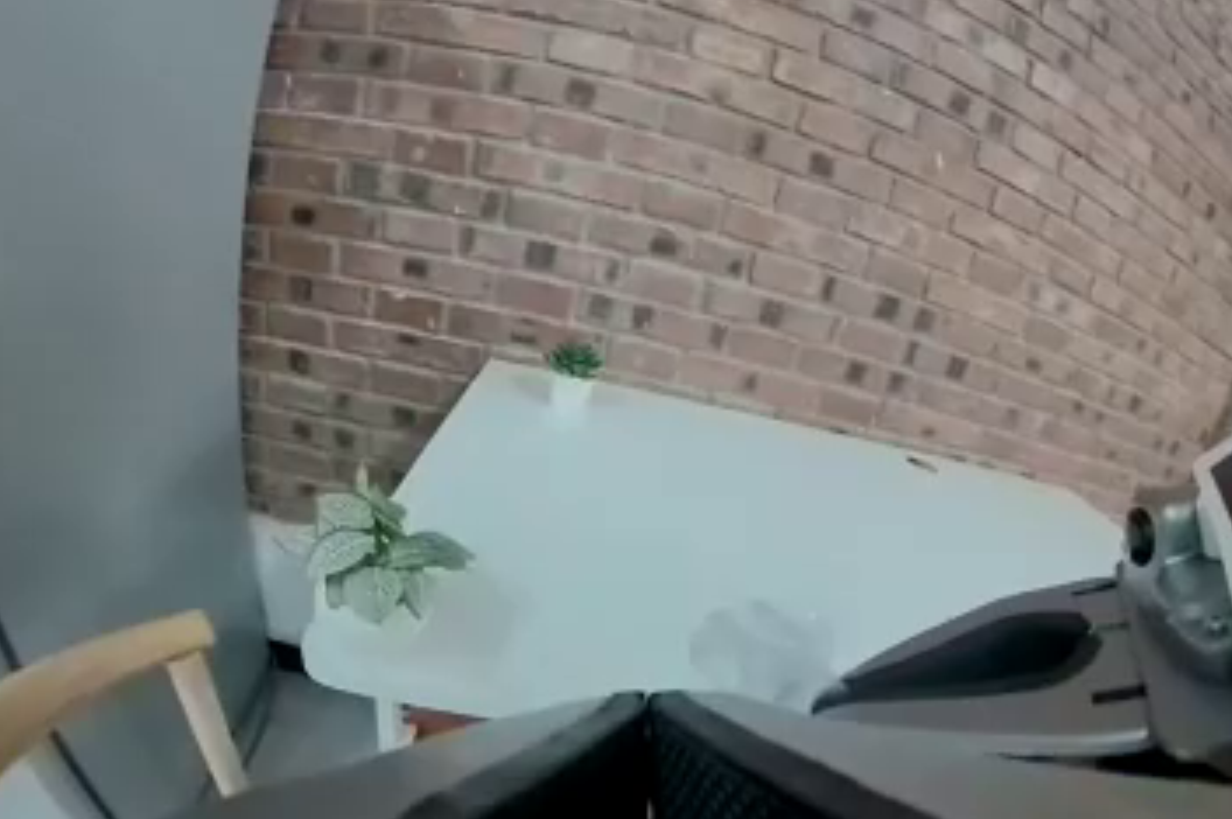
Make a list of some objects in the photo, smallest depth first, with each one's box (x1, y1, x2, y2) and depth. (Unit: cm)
1. green potted plant: [308, 469, 472, 626], 23.7 cm
2. green potted plant: [546, 340, 606, 416], 65.0 cm

